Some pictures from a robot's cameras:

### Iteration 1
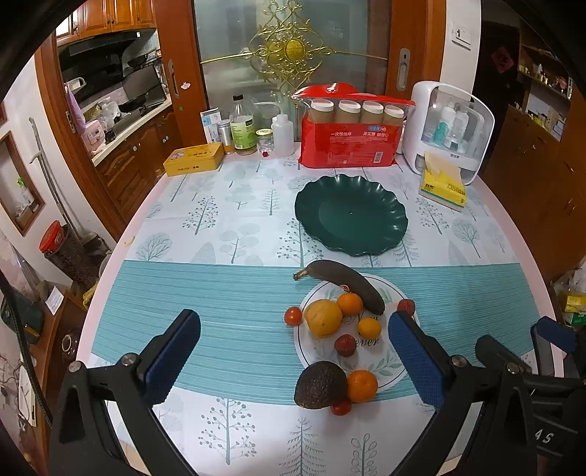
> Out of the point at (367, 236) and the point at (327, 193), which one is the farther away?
the point at (327, 193)

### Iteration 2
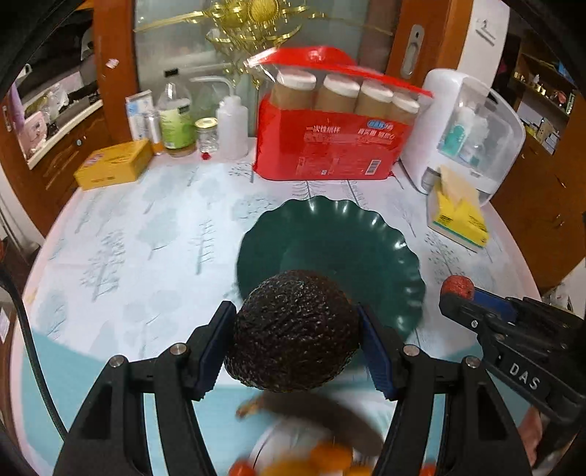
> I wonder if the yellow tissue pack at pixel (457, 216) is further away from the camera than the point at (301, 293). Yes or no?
yes
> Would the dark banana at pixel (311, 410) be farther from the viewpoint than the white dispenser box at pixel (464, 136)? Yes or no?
no
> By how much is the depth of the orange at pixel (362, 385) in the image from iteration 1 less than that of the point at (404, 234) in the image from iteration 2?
0.115 metres
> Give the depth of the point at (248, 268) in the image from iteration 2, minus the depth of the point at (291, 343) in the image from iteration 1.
-0.056 metres

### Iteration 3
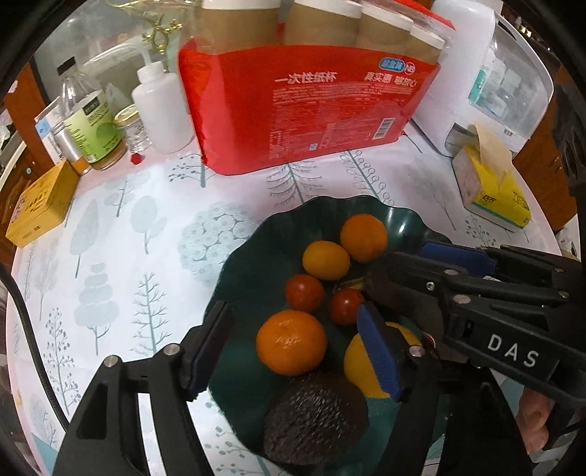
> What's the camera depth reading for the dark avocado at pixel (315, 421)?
approx. 0.091 metres
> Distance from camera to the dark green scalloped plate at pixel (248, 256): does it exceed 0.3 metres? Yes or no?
no
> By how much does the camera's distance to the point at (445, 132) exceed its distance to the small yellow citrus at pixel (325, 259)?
approx. 0.081 metres
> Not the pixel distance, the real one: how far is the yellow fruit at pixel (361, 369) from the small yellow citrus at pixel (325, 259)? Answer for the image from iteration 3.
approx. 0.082 metres
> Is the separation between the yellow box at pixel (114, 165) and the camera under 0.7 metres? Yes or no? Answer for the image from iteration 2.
yes
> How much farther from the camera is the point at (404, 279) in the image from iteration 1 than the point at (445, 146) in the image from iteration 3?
0.102 metres
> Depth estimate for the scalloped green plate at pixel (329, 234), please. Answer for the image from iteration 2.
approx. 0.318 metres
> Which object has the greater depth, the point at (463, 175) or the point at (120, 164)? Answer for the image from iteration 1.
the point at (120, 164)
